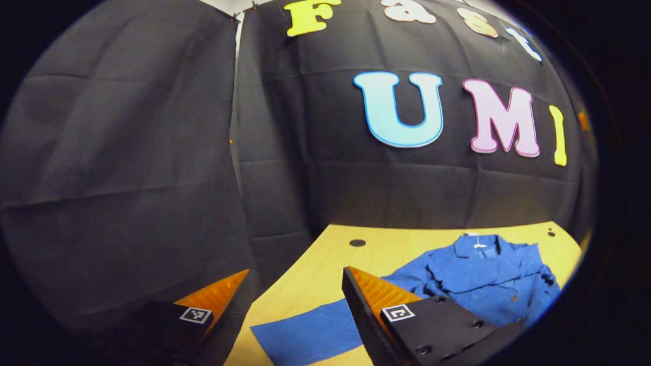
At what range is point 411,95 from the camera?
0.585 metres

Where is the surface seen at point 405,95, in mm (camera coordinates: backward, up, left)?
(-590, 334, -282)

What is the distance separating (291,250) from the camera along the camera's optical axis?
2.862 ft

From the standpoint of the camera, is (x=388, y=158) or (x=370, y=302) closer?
(x=370, y=302)

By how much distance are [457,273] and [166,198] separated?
82.5 centimetres

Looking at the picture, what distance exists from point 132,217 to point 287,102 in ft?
2.292

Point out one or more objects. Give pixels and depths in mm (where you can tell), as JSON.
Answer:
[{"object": "blue button-up garment", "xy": [484, 276]}, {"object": "yellow wooden table", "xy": [328, 257], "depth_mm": 499}]

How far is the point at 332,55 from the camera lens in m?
0.601

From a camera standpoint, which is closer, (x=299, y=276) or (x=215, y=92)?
(x=299, y=276)

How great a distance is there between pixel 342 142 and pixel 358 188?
0.198 meters

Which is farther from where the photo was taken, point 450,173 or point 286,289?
point 450,173

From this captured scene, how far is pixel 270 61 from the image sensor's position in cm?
65.9

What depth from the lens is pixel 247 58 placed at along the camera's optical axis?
67.3 cm

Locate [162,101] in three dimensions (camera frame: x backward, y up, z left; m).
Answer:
(-0.445, 0.317, 0.519)

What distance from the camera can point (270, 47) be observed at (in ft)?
2.094

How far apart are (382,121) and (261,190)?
0.566m

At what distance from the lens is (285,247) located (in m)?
0.864

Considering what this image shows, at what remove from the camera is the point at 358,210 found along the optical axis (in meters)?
0.755
